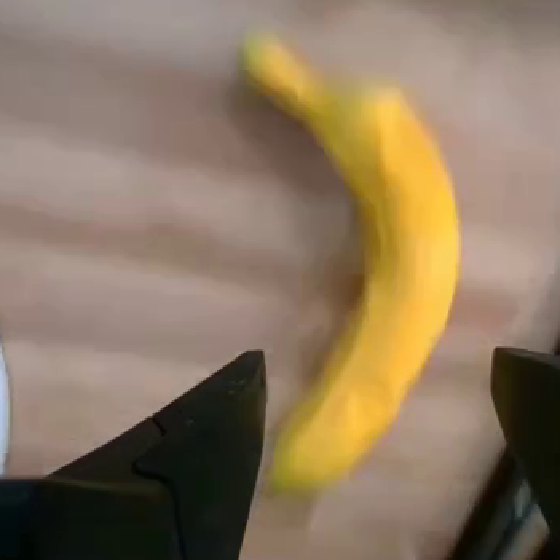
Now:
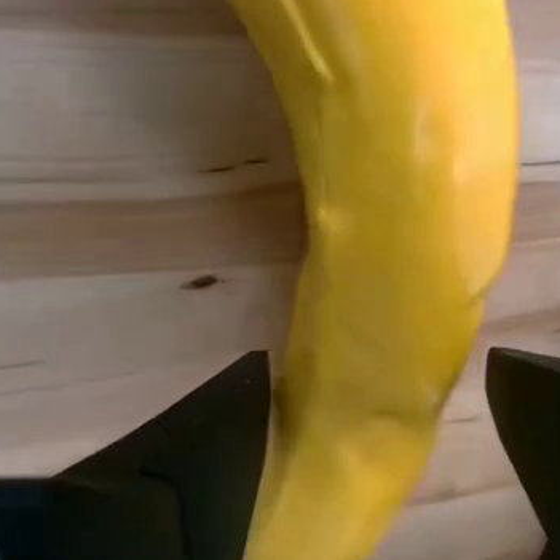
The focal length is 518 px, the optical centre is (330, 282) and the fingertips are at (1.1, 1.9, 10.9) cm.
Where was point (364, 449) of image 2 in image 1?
[362, 402]
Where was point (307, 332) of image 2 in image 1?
[348, 339]
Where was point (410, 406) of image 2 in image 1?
[391, 385]
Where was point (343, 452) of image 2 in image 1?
[351, 403]
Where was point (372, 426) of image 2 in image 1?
[369, 388]
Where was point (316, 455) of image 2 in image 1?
[340, 403]
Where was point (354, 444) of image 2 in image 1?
[358, 398]
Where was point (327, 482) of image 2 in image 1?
[342, 417]
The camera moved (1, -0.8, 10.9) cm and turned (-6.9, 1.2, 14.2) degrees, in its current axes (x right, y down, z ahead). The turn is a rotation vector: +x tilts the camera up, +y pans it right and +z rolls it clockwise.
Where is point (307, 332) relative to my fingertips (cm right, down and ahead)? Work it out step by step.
Match in image 1: (348, 339)
Lens distortion: too large to triangulate
Depth by eye ≈ 9.1 cm
Right of the camera = (x - centre x) · depth / focal length = (307 - 330) · 9.1 / 518 = -0.4 cm
Down from the camera = (y - centre y) · depth / focal length = (332 - 282) · 9.1 / 518 = 0.9 cm
From the fingertips = (right, down, depth) - fingertips = (-0.4, 0.9, 9.1) - (1.1, 1.9, 10.9) = (-1.5, -1.0, -1.8) cm
Between the fingers? maybe
